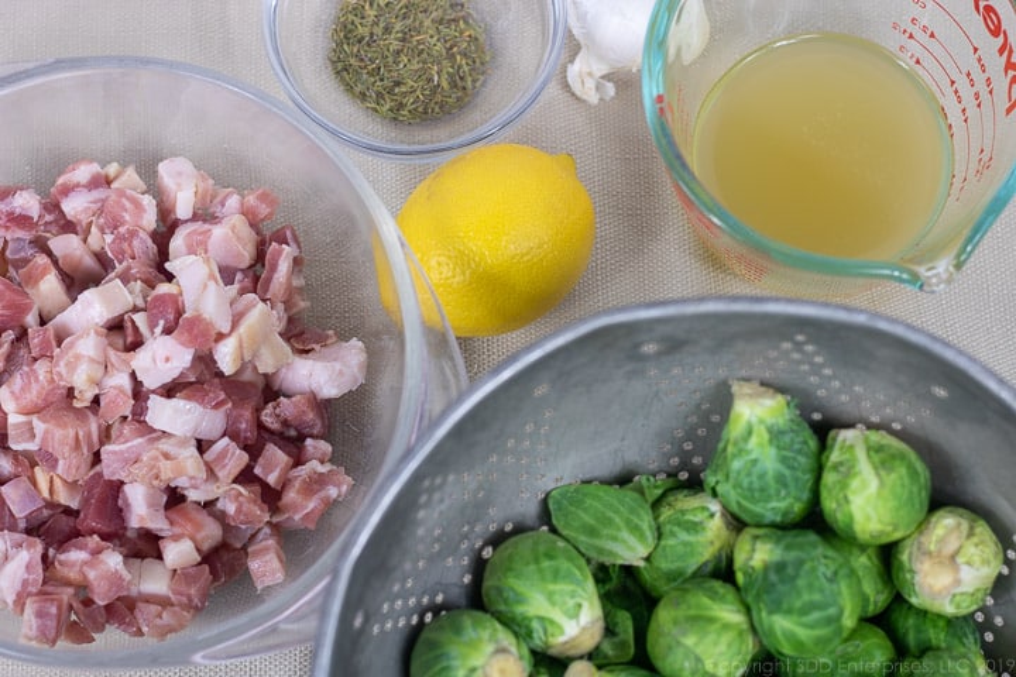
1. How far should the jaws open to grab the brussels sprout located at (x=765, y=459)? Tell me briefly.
1.4 inches or so.
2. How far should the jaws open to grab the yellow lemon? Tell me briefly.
2.5 inches or so.
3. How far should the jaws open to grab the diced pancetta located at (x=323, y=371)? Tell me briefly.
0.7 inches or so.
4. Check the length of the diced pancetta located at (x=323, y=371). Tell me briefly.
Roughly 1.3 inches at its longest.
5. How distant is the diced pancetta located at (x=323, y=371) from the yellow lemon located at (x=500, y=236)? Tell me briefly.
roughly 3.0 inches
